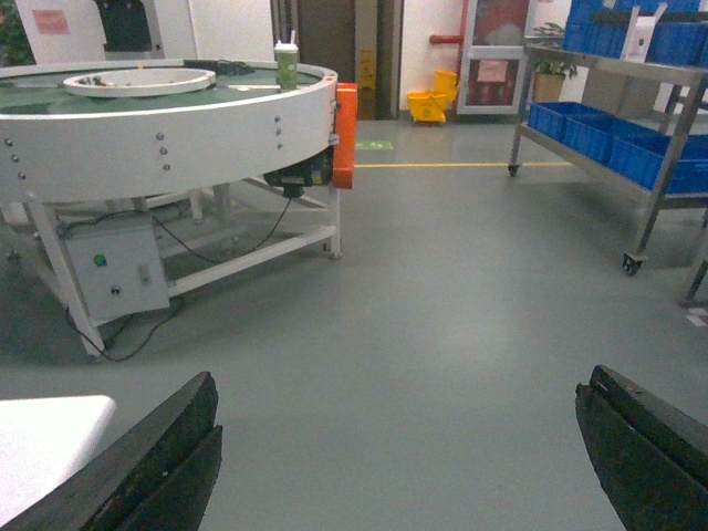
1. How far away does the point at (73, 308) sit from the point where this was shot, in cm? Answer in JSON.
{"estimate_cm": 146.2}
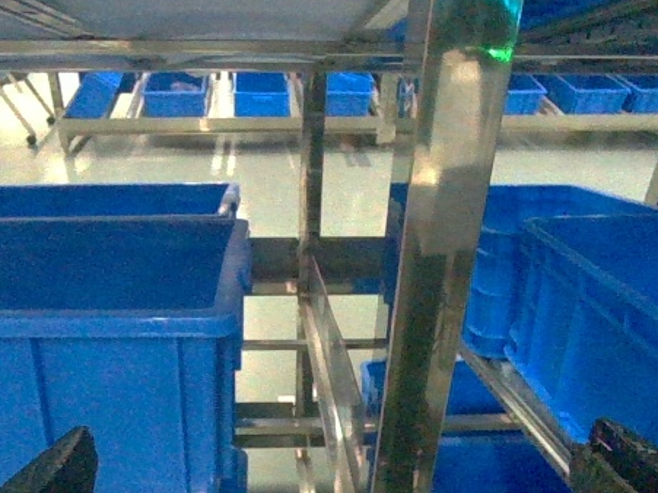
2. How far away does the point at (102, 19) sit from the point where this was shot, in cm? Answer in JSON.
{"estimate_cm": 39.7}
